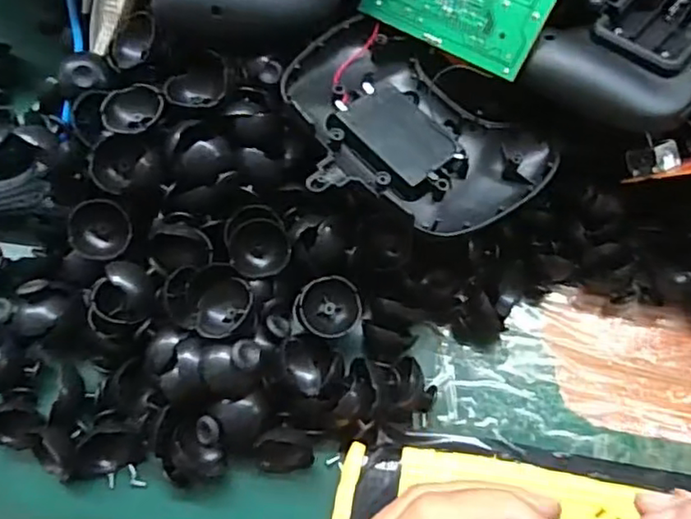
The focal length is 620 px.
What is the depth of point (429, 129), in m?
0.272
